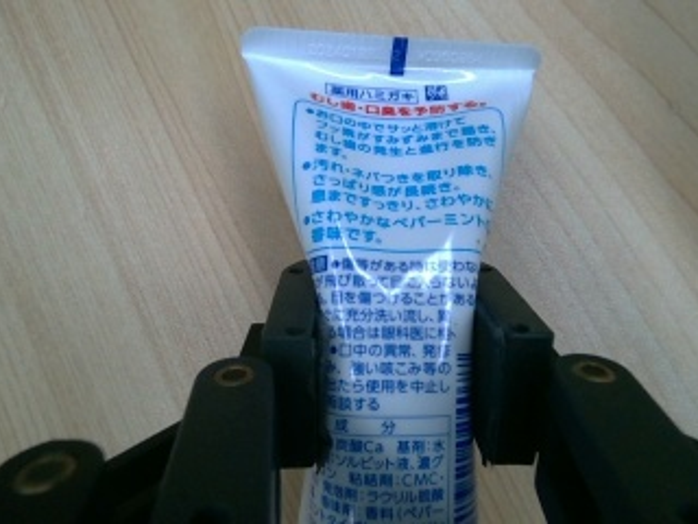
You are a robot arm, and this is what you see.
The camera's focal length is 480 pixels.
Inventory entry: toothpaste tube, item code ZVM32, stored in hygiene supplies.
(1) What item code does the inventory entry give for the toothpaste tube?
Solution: Item code ZVM32
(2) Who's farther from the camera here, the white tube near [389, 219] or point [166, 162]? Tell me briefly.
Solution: Point [166, 162].
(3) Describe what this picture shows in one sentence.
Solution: A white toothpaste tube with blue and red Japanese text sits between the black fingers of a gripper, above a light wood-grain surface.
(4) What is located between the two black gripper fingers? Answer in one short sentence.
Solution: A white toothpaste tube is between the two black gripper fingers.
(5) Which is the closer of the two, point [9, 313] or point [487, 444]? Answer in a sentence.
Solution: It looks like point [487, 444] is nearer.
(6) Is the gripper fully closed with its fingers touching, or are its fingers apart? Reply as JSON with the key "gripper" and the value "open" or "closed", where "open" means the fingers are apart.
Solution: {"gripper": "open"}
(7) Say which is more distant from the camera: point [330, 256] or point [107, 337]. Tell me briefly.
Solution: point [107, 337]
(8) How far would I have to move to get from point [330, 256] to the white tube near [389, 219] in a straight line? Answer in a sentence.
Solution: It's about 1.2 cm.
